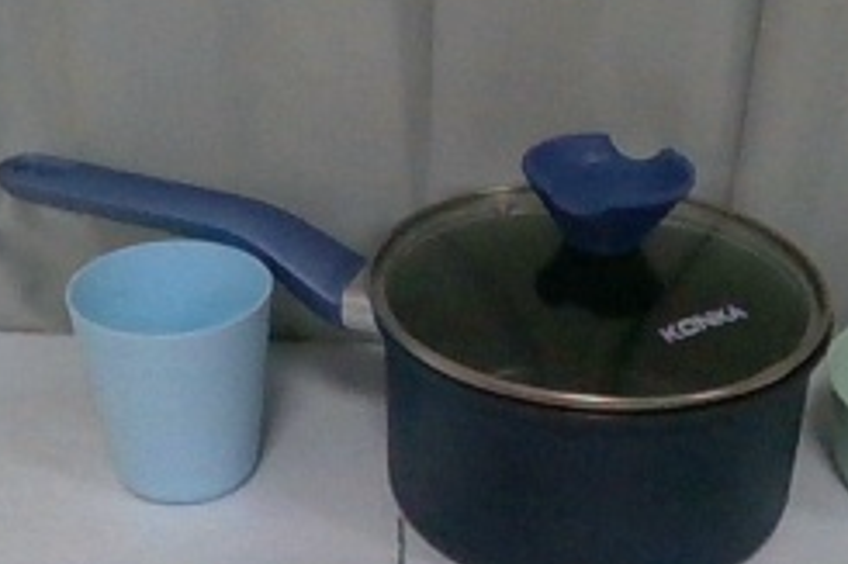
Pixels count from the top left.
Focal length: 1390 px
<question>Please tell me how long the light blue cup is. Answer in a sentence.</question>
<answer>I make the light blue cup about 10.1 cm.</answer>
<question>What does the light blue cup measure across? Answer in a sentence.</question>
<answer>I'd say 6.5 cm.</answer>
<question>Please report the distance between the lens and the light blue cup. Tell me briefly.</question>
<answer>Maybe 50.8 cm.</answer>
